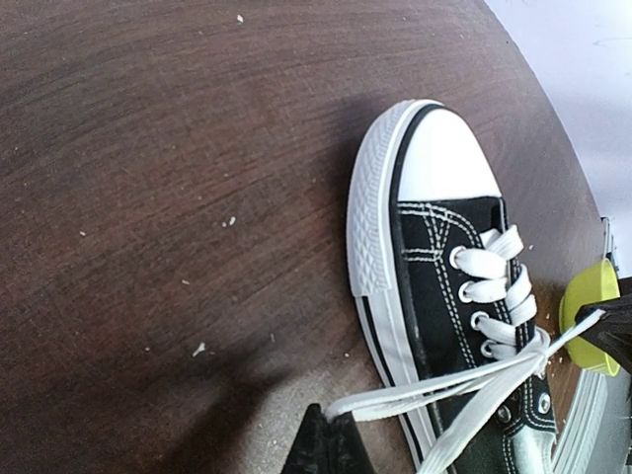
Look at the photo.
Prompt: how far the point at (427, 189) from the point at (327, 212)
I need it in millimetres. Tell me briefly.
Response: That's roughly 44 millimetres.

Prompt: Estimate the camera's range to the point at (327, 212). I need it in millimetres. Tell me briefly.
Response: 144 millimetres from the camera.

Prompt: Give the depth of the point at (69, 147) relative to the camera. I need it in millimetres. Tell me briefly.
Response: It's roughly 92 millimetres from the lens.

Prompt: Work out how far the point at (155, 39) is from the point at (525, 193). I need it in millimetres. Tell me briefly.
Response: approx 305 millimetres

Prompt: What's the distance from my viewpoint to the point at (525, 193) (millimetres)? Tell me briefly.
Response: Roughly 267 millimetres from the viewpoint.

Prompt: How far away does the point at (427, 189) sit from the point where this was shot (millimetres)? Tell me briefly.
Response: Around 127 millimetres.

